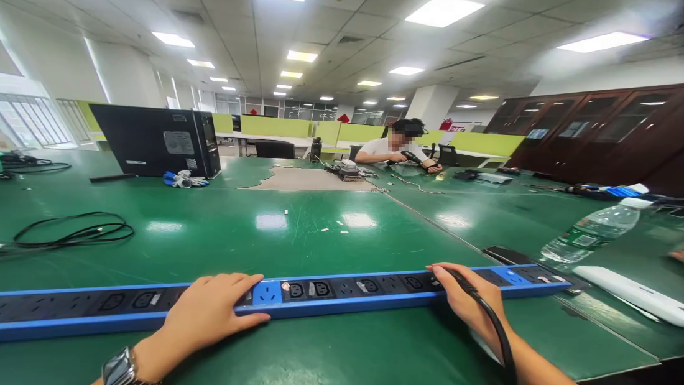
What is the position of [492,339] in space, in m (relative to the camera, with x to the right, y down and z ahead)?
(0.189, 0.254, 0.278)

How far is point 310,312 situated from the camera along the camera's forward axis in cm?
26.6

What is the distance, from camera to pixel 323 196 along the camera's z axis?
0.838 meters

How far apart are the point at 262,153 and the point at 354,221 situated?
169.1 centimetres

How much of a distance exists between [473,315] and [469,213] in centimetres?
73.5

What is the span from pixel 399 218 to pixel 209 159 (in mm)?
866

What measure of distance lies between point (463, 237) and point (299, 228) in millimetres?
514

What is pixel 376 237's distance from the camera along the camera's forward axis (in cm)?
57.2

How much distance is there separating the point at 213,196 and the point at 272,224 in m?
0.328

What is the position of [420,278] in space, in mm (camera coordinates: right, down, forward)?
(138, 210, 380)

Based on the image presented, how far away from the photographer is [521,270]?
0.490m

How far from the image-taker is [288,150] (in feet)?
6.744

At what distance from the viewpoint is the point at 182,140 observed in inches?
28.81

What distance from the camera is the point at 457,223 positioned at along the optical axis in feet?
2.643

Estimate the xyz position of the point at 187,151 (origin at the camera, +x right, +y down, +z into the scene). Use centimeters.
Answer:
(-68.6, -25.3, 76.8)

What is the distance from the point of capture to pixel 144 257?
31.1 centimetres

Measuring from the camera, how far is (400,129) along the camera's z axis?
1.824 m

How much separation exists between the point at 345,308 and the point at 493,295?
0.213 m
